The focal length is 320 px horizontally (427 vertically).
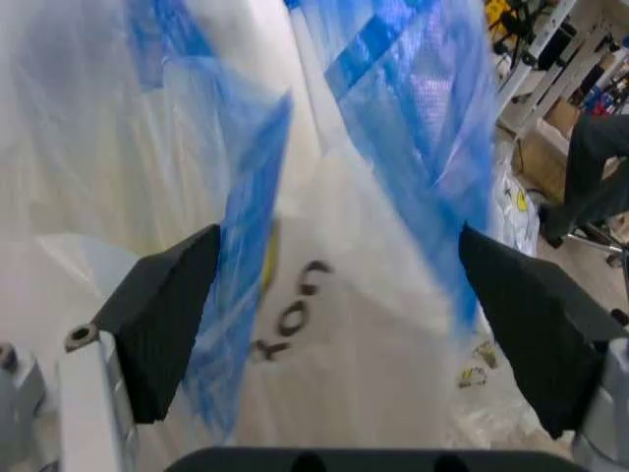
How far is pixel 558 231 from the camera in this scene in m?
1.559

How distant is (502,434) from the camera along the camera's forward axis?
72.8 centimetres

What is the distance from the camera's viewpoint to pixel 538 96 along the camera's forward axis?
6.582ft

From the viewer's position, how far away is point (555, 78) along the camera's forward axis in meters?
1.994

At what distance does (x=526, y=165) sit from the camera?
71.73 inches

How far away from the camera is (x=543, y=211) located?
5.205ft

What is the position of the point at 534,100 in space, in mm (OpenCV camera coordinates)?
(1403, -646, 1995)

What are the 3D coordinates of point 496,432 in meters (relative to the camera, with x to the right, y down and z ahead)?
(0.421, 0.336, 0.720)

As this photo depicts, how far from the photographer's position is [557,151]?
72.49 inches

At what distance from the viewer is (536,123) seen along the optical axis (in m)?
1.911

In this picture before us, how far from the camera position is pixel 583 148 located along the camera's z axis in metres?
1.480

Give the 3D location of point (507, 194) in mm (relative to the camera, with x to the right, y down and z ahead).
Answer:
(594, -97, 962)
